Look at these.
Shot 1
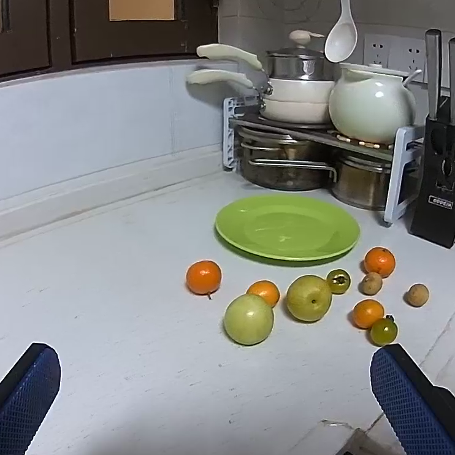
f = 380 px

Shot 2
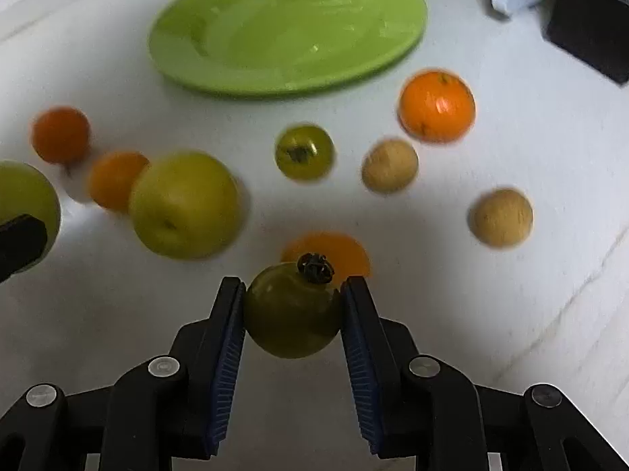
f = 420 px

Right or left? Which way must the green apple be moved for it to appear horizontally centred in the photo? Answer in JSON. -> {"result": "right"}
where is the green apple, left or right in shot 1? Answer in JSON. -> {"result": "right"}
